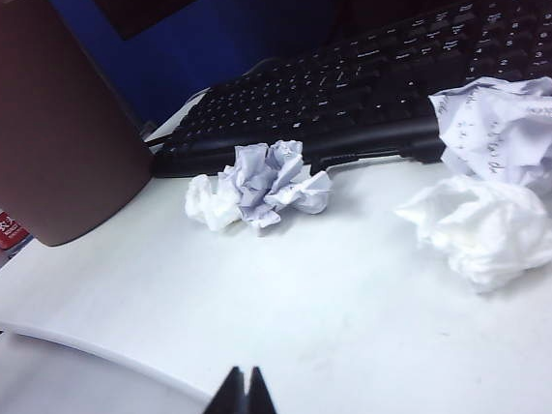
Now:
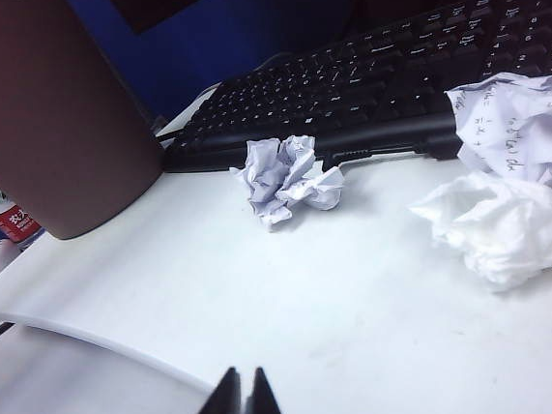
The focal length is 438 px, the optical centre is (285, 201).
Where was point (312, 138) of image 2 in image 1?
[300, 143]
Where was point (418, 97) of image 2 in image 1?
[403, 101]
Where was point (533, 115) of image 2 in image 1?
[513, 119]
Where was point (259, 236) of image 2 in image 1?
[248, 240]
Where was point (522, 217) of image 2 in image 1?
[503, 218]
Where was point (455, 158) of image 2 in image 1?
[439, 161]
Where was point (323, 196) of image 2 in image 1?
[311, 200]
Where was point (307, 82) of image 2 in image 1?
[295, 87]
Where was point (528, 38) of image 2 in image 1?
[509, 43]
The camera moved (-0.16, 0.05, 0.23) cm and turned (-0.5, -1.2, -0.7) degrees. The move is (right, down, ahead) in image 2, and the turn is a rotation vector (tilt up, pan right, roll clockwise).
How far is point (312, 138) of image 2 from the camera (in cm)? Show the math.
Same point in image 1: (300, 143)
Lens distortion: small
Without the rotation = (300, 143) rotated by (0.5, 1.2, 0.7) degrees = (310, 139)
Disparity in x = 310 - 312 = -2 px, too small to triangulate
Depth by eye ≈ 28.1 cm
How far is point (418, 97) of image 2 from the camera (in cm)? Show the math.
Same point in image 1: (403, 101)
Lens distortion: small
Without the rotation = (403, 101) rotated by (0.5, 1.2, 0.7) degrees = (414, 98)
Disparity in x = 414 - 418 = -4 px, too small to triangulate
Depth by eye ≈ 29.2 cm
